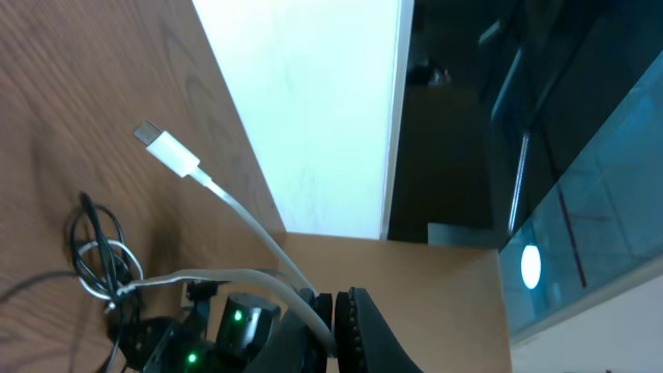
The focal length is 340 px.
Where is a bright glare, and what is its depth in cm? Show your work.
Location: (530, 263)
Opposite edges: (530, 245), (530, 288)
Size in the image = 288 − 245 = 43 px
Physical size ≈ 34.5 cm
Distance from the camera = focal length × physical size ÷ size in the image = 340 × 34.5 ÷ 43 = 272.8 cm
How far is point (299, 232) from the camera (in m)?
1.283
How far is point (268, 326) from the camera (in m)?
0.413
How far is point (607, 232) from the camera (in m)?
1.981
